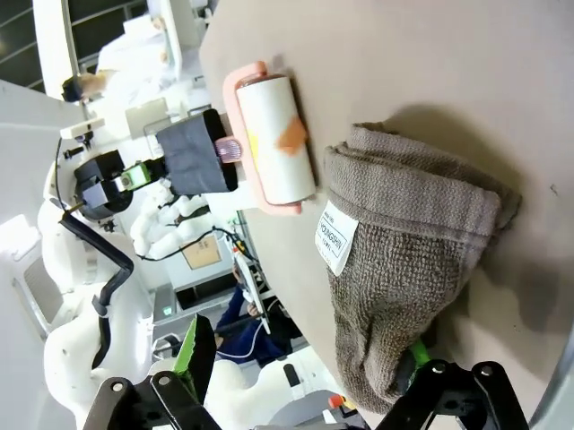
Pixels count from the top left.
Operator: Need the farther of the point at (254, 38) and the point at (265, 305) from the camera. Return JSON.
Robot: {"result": "point at (265, 305)"}
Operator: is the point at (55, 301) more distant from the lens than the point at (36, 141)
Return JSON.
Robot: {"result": false}
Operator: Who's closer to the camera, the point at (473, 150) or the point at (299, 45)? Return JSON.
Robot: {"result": "point at (473, 150)"}
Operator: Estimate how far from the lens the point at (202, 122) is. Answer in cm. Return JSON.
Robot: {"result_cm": 30.4}
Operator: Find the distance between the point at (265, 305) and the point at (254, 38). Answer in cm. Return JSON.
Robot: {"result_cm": 215.5}
